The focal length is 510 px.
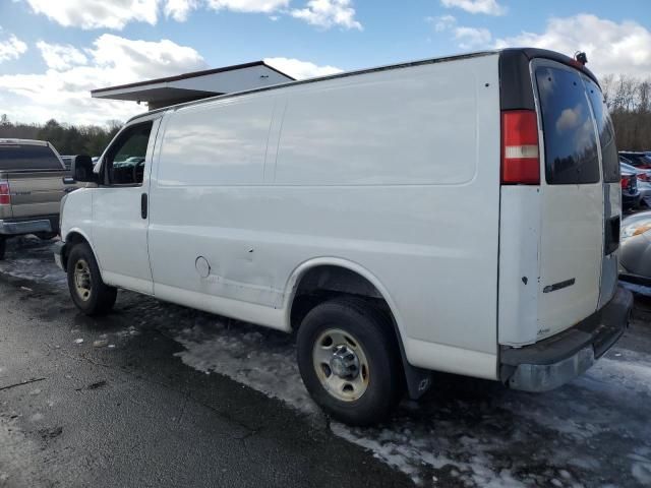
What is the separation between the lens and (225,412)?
11.5 ft

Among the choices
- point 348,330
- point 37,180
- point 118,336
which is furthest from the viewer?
point 37,180

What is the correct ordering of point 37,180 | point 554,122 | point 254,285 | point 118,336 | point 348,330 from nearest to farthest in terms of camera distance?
point 554,122 < point 348,330 < point 254,285 < point 118,336 < point 37,180

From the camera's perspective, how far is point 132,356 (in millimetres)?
4598

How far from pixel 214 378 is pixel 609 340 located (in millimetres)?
2809

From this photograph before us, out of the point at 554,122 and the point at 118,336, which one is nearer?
the point at 554,122

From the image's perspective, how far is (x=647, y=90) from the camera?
53.2 m

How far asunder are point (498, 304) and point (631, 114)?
2068 inches

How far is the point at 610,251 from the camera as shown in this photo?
3.22 meters

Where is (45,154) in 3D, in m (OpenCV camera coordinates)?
(-5.82, -1.87, 10.66)

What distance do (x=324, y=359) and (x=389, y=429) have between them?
0.59 m

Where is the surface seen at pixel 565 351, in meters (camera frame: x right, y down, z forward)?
(1.23, 0.55, 2.64)

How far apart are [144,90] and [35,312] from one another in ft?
48.6

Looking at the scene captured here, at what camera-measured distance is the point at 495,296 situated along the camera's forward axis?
8.41 feet

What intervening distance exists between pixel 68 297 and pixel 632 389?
6.39 meters

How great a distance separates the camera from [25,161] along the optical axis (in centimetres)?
1025

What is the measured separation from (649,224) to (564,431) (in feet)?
12.5

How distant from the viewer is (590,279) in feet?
9.82

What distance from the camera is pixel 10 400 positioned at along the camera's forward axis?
3.78 meters

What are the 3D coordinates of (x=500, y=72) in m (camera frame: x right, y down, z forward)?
(0.87, -0.85, 2.54)

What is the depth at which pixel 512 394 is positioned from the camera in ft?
11.9

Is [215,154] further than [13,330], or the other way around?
[13,330]

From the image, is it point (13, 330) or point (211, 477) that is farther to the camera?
point (13, 330)
